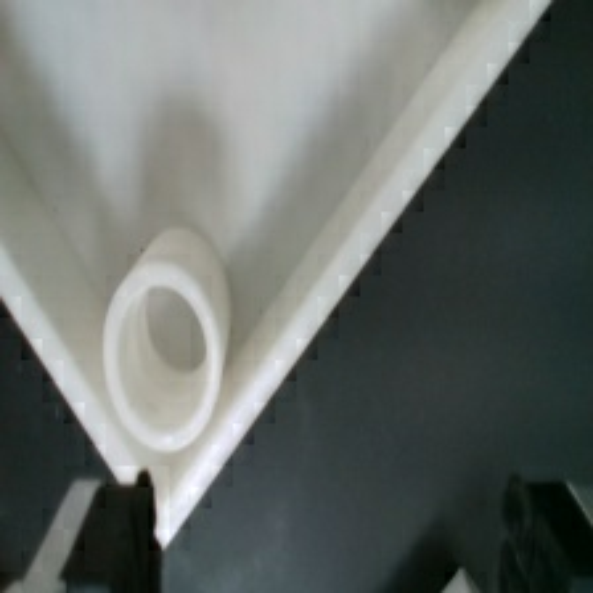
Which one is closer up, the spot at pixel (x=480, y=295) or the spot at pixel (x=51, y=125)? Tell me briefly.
It looks like the spot at pixel (x=51, y=125) is nearer.
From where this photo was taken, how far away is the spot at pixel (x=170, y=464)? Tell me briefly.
Around 0.135 m.
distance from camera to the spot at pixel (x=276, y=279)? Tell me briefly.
I'd say 0.145 m.
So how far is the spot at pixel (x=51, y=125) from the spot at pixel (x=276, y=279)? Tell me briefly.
It's about 0.076 m.
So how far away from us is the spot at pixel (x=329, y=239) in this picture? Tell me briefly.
Estimated at 0.139 m.
